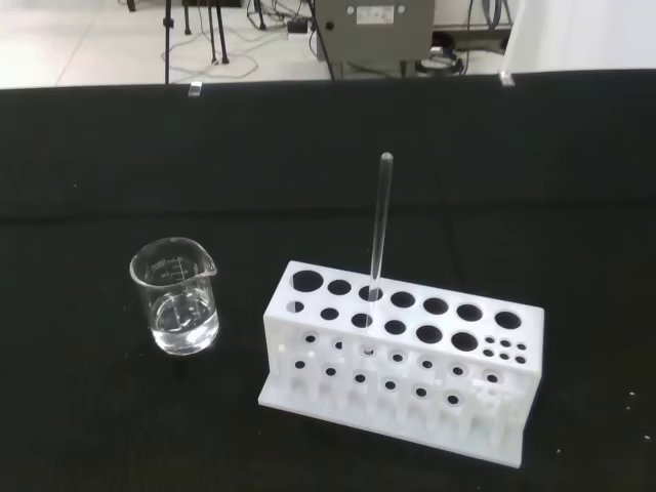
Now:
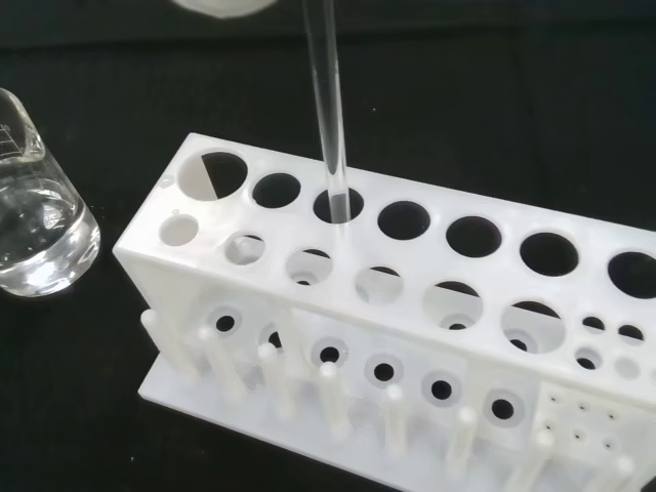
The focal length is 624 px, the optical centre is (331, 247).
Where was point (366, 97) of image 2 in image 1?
[362, 242]
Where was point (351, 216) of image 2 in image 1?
[378, 298]
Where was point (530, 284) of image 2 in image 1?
[462, 324]
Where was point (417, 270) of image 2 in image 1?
[411, 320]
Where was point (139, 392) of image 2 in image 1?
[258, 399]
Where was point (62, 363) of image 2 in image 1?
[209, 389]
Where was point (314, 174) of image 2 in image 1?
[357, 280]
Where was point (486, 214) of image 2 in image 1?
[440, 297]
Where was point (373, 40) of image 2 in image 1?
[362, 210]
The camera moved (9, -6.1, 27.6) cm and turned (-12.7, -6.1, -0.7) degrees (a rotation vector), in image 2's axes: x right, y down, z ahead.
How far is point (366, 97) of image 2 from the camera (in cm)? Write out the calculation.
Same point in image 1: (362, 242)
Lens distortion: small
With the camera's turn undone = (362, 242) rotated by (12.7, 6.1, 0.7) degrees = (432, 101)
Shift in x = 432 - 366 = 66 px
Pixels from centre = 432 - 331 = 101 px
Depth = (focal length * move right - pixels from centre * move ahead) / shift = (624 * 9 - 101 * 27.6) / 66 = (5616 - 2787.6) / 66 = 2828.4 / 66 = 42.9 cm
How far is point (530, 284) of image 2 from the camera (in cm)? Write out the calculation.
Same point in image 1: (462, 324)
Lens distortion: small
With the camera's turn undone = (462, 324) rotated by (12.7, 6.1, 0.7) degrees = (533, 187)
Shift in y = 187 - 284 = -97 px
Pixels from centre = 187 - 247 = -60 px
Depth = (focal length * move down - pixels from centre * move ahead) / shift = (624 * (-6.1) - (-60) * 27.6) / (-97) = (-3806.4 - (-1656)) / (-97) = -2150.4 / (-97) = 22.2 cm
